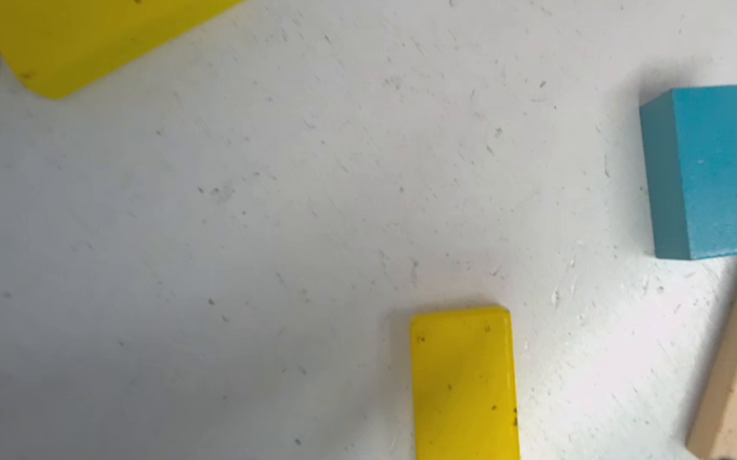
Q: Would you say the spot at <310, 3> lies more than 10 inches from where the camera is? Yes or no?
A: No.
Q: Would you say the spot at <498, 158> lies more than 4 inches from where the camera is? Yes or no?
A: Yes.
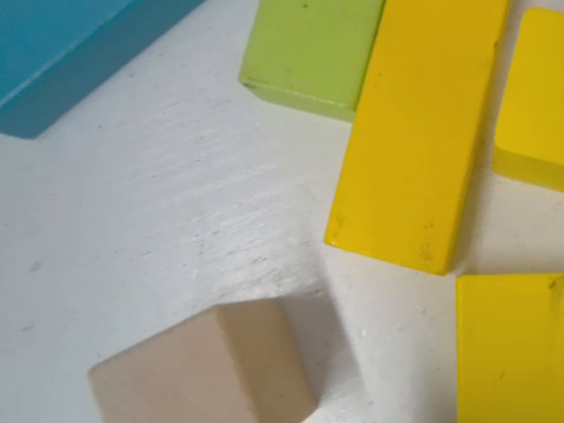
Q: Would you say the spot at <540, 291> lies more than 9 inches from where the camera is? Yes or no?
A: No.
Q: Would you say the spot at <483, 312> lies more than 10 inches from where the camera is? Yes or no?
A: No.
